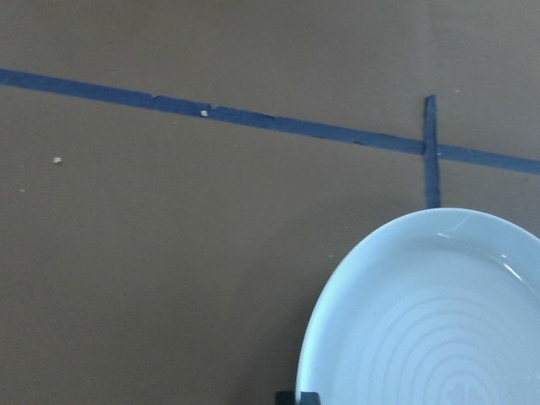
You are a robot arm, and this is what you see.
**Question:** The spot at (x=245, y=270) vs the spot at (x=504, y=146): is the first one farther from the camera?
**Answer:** No.

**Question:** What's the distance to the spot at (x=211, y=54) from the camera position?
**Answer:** Approx. 23.5 cm.

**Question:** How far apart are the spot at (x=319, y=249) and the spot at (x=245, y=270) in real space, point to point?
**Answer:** Approx. 4.1 cm.

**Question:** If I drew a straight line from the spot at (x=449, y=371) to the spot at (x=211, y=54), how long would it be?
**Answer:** Approx. 21.7 cm.

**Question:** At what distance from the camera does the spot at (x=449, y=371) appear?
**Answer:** Approx. 19.5 cm.

